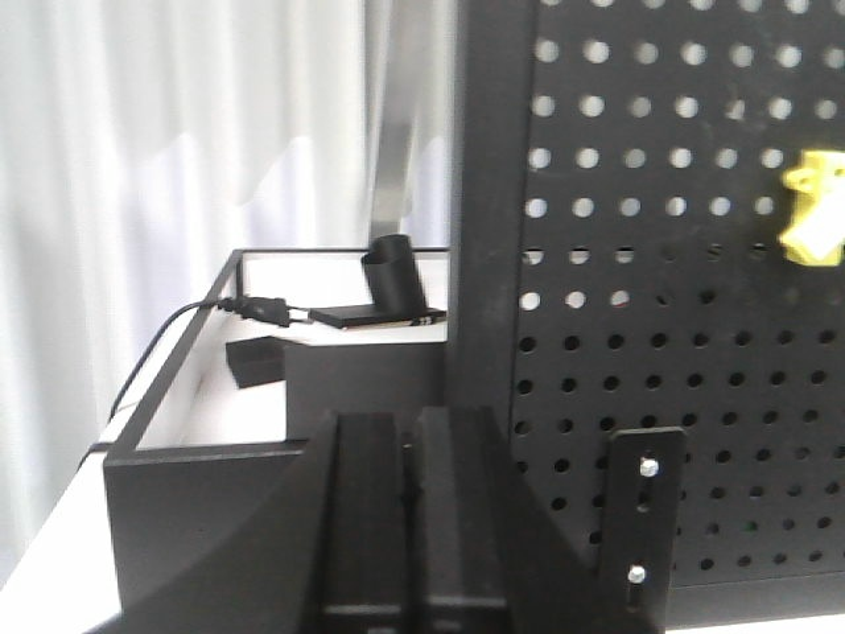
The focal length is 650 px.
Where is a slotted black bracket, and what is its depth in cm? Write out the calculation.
Position in the image: (647, 456)
Opposite edges: (603, 522), (675, 530)
Size in the image = sqrt((675 - 603)^2 + (530 - 522)^2) = 72 px
Real size: about 2.9 cm
Depth = focal length * real size / size in the image = 650 * 2.9 / 72 = 26.2 cm
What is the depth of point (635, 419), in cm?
24.0
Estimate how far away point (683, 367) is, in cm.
23.6
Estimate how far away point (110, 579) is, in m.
0.294
